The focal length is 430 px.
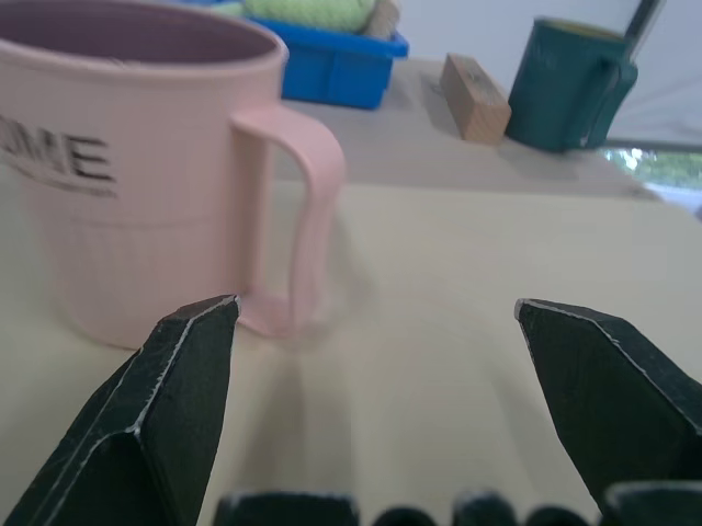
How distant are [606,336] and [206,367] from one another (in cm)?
7.0

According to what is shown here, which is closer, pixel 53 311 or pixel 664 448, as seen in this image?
pixel 664 448

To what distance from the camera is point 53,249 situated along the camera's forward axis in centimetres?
12.7

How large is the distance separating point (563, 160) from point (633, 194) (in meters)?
0.065

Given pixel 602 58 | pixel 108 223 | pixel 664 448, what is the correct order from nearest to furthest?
pixel 664 448
pixel 108 223
pixel 602 58

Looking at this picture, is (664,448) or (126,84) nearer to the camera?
(664,448)

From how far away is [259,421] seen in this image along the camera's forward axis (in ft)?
0.449

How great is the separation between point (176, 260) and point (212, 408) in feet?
0.200

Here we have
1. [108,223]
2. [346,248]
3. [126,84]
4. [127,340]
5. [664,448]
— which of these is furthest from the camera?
[346,248]

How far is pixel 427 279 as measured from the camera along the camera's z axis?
20.8 cm

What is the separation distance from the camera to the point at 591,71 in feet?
1.148

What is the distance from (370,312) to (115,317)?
0.315ft

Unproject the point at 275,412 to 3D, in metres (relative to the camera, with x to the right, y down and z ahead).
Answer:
(-0.023, 0.049, 0.140)

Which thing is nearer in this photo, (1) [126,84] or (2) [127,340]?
(1) [126,84]

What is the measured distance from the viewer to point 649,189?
1.215 feet

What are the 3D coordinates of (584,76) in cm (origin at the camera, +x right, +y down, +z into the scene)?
(19.7, -15.4, 35.3)

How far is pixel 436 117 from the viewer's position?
0.421m

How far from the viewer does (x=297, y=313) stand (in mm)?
147

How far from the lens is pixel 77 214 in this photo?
11.5 centimetres

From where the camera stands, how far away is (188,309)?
0.280 feet

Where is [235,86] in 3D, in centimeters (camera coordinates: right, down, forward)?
(-2.7, -4.4, 10.7)

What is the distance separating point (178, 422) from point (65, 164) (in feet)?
0.250

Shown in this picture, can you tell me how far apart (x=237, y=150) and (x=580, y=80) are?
1.139 ft
